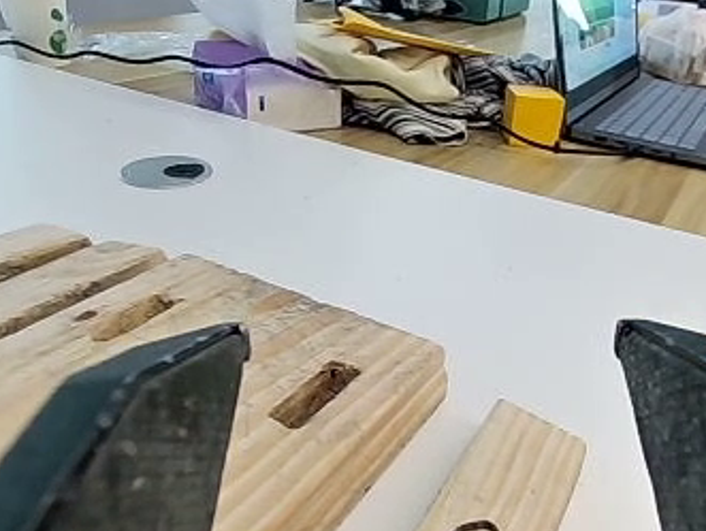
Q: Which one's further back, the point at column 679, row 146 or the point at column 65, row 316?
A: The point at column 679, row 146
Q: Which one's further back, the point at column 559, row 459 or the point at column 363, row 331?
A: The point at column 363, row 331
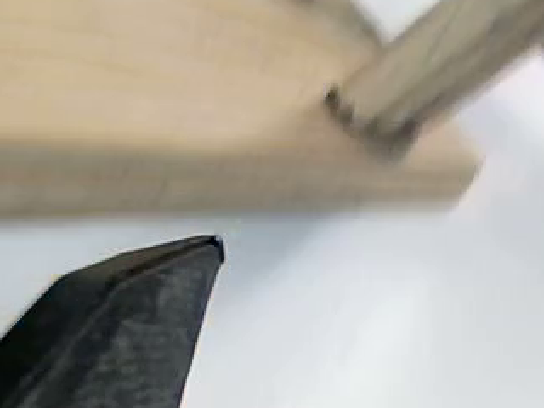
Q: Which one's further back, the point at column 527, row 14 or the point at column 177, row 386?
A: The point at column 527, row 14
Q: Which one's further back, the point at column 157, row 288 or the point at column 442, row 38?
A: The point at column 442, row 38
